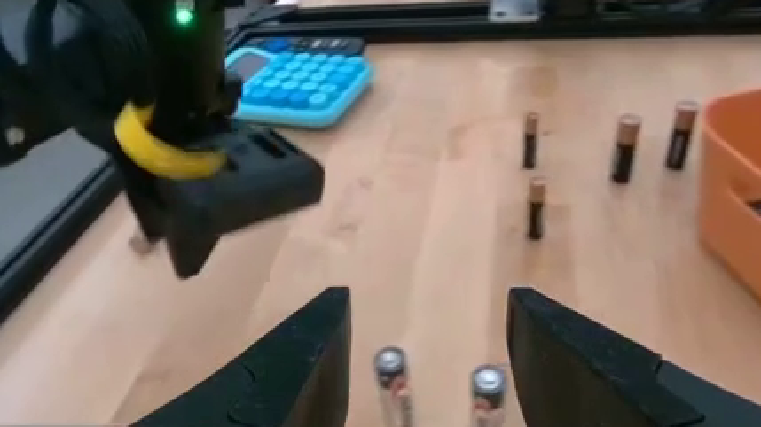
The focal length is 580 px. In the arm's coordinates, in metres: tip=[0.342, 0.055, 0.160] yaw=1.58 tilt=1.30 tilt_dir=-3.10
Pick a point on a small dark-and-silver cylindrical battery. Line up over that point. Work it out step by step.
Small dark-and-silver cylindrical battery: at (689, 107)
Where the gripper would land: below the picture
Offset right in the picture ~ 0.182 m
Offset up in the picture ~ 0.279 m
Picture right, in the arm's axes = (cos(yaw), sin(yaw)) = (cos(1.58), sin(1.58)) = (-0.009, 1.000)
Picture up, in the arm's axes = (-sin(yaw), cos(yaw)) = (-1.000, -0.009)
Move = offset right * picture right + offset up * picture up = 0.182 * (-0.009, 1.000) + 0.279 * (-1.000, -0.009) = (-0.281, 0.179) m
Target = tip + move = (0.342, 0.055) + (-0.281, 0.179) = (0.061, 0.234) m
Distance to move = sqrt((-0.281)**2 + 0.179**2) = 0.333 m
Lined up already (within 0.02 m)? 0.333 >= 0.02, so no
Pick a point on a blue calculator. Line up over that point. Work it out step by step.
Blue calculator: at (302, 87)
Where the gripper would land: below the picture
Offset right in the picture ~ -0.103 m
Offset up in the picture ~ 0.408 m
Picture right, in the arm's axes = (cos(yaw), sin(yaw)) = (cos(1.58), sin(1.58)) = (-0.009, 1.000)
Picture up, in the arm's axes = (-sin(yaw), cos(yaw)) = (-1.000, -0.009)
Move = offset right * picture right + offset up * picture up = -0.103 * (-0.009, 1.000) + 0.408 * (-1.000, -0.009) = (-0.407, -0.107) m
Target = tip + move = (0.342, 0.055) + (-0.407, -0.107) = (-0.065, -0.052) m
Distance to move = sqrt((-0.407)**2 + (-0.107)**2) = 0.421 m
Lined up already (within 0.02 m)? 0.421 >= 0.02, so no
